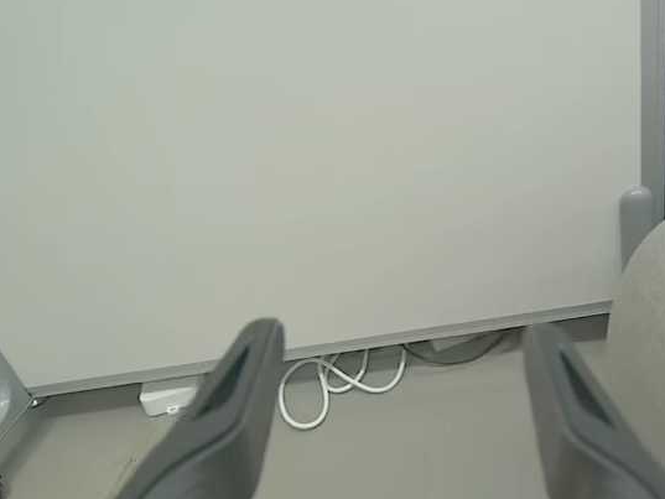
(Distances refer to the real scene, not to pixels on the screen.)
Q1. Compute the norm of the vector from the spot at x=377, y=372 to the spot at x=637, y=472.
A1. roughly 0.866 metres

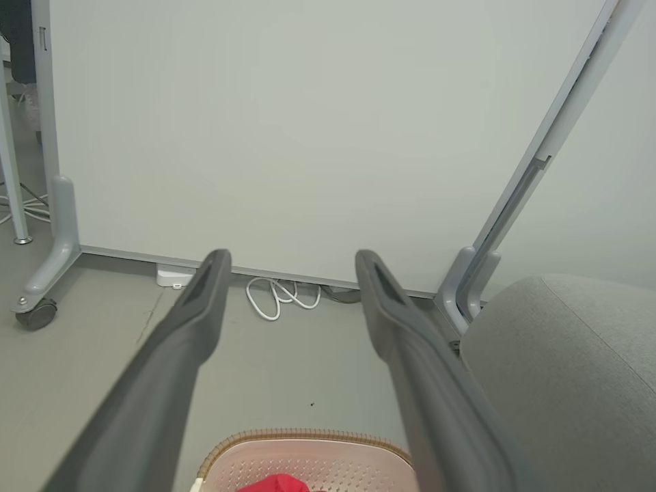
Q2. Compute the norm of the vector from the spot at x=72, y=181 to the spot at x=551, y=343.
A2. roughly 0.919 metres

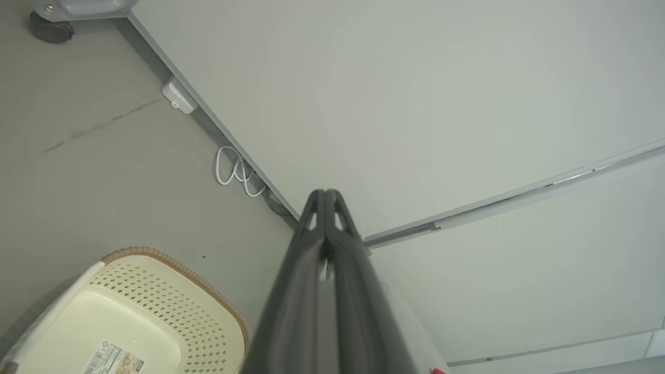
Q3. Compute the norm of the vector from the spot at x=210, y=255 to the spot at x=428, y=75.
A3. roughly 0.695 metres

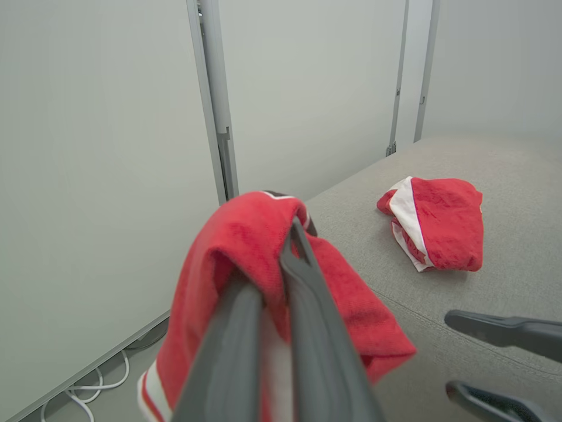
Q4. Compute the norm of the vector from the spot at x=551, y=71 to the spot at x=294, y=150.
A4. roughly 1.046 metres

